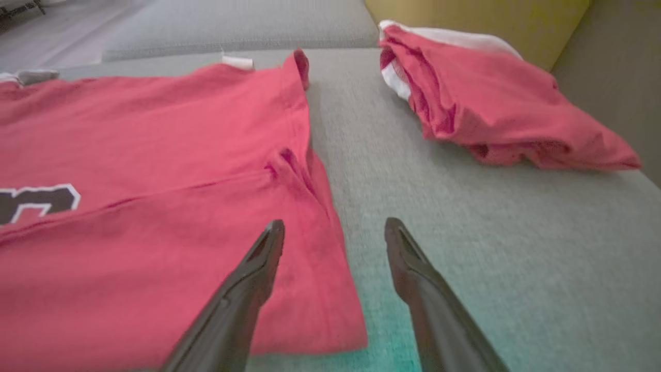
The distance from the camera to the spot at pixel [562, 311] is 11.7 cm.
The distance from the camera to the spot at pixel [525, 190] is 16.0 cm.
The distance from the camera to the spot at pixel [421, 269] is 7.7 cm.
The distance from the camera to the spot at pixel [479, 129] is 14.8 cm.
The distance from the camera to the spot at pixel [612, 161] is 16.1 cm.
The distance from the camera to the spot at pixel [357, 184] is 15.6 cm.
